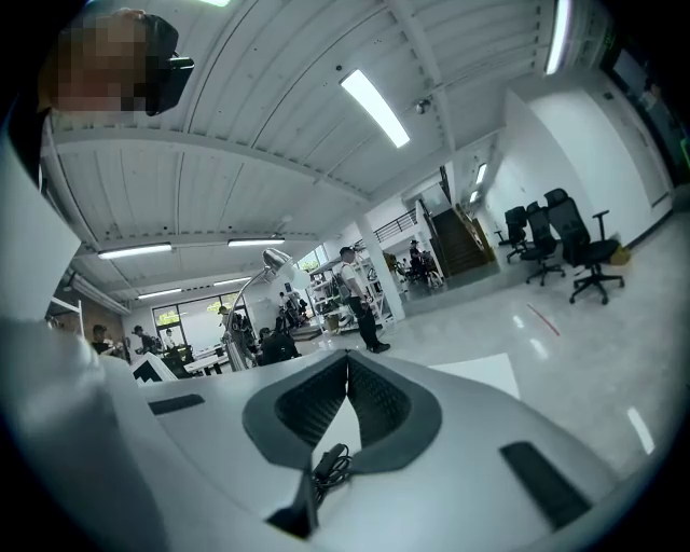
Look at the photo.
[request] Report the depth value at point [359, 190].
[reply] Maybe 320 centimeters.
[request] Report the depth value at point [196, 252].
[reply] Maybe 281 centimeters.
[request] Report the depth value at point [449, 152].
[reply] Maybe 236 centimeters.
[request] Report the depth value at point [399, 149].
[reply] Maybe 228 centimeters.
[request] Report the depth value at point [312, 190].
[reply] Maybe 267 centimeters.
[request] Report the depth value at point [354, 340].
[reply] Maybe 315 centimeters.
